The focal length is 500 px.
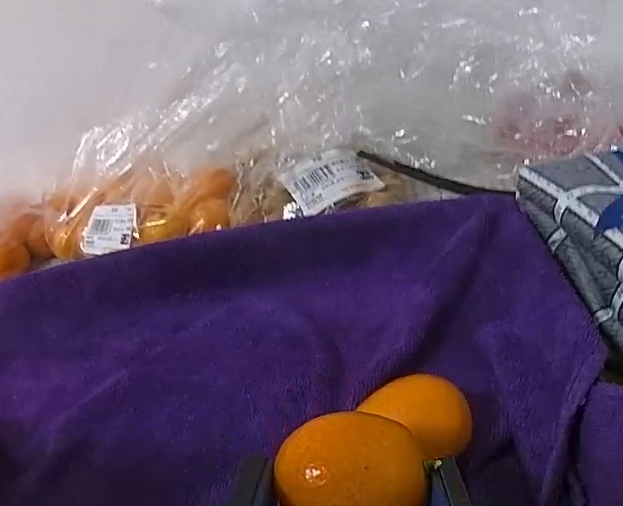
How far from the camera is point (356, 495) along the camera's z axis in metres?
0.09

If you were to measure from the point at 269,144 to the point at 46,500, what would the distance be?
25.4cm

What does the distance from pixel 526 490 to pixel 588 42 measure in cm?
32.0

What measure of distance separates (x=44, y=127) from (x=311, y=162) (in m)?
0.28

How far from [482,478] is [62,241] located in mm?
348

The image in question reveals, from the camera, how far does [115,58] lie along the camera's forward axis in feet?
1.24

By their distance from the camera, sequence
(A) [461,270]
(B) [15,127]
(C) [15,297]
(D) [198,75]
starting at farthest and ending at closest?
1. (B) [15,127]
2. (D) [198,75]
3. (C) [15,297]
4. (A) [461,270]

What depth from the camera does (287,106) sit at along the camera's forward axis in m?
0.34

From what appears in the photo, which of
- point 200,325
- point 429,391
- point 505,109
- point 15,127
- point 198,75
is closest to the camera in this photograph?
point 429,391

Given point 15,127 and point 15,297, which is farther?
point 15,127

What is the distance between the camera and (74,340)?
0.855 feet

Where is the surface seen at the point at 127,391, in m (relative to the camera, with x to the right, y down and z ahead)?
(-0.086, 0.061, 0.214)

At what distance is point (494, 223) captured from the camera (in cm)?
21.6

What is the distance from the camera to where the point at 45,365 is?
25.0 cm

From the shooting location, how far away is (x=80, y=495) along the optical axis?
0.17 m

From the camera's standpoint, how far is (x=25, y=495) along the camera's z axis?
0.17 meters

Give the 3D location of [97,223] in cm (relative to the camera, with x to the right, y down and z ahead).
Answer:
(-15.8, -2.6, 34.7)

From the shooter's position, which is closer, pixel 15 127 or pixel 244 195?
pixel 244 195

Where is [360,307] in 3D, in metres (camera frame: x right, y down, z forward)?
(0.022, 0.024, 0.224)

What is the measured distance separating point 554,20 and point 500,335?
0.860ft

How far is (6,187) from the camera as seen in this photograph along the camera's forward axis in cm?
44.3

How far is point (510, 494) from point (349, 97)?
27.0cm

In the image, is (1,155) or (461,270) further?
(1,155)
